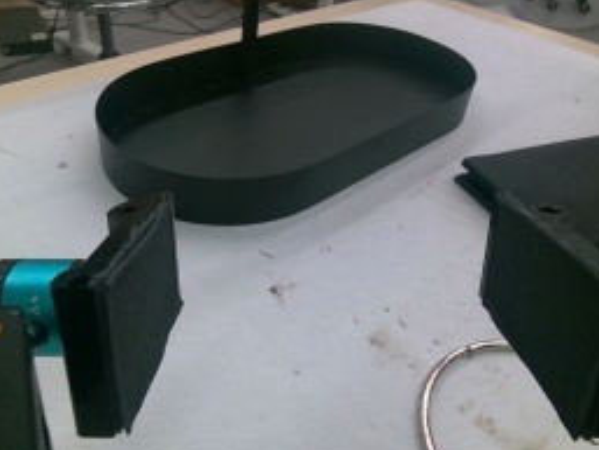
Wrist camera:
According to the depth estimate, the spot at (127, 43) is 205.0 centimeters from the camera.
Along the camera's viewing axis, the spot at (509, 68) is 48.6 centimeters out.
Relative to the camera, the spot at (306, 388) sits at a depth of 19.7 centimeters.
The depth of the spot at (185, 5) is 249.2 centimeters.
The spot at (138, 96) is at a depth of 34.1 centimeters.
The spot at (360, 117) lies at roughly 37.8 centimeters from the camera.
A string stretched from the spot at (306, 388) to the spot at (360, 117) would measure 23.4 centimeters.
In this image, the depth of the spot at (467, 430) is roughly 19.0 centimeters.
